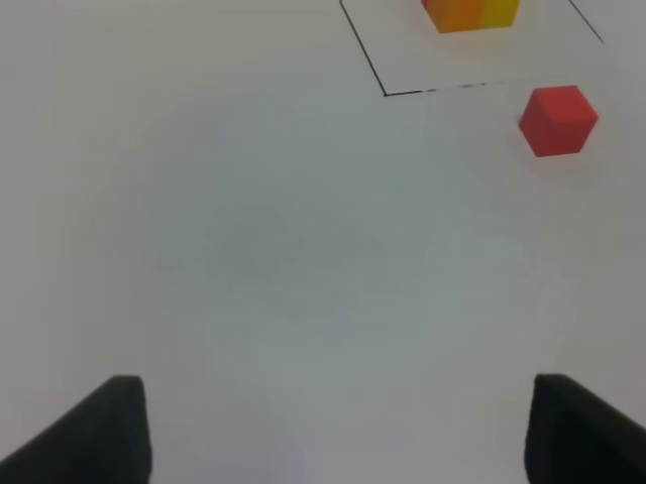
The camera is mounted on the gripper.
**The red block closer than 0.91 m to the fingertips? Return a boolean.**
True

